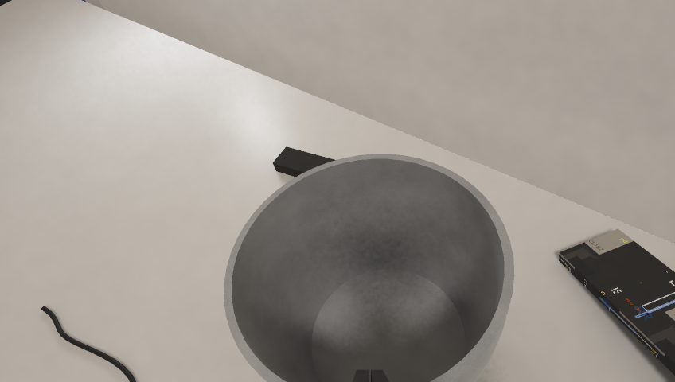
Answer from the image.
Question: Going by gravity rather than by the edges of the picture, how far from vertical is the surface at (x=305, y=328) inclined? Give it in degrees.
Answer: 17

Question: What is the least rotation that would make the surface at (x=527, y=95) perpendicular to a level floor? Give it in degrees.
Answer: 0

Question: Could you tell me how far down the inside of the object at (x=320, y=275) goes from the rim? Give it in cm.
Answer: 12.0

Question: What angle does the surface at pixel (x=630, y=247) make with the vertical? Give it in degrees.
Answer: 78

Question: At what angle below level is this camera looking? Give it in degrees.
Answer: 47

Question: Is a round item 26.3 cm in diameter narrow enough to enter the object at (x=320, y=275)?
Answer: no

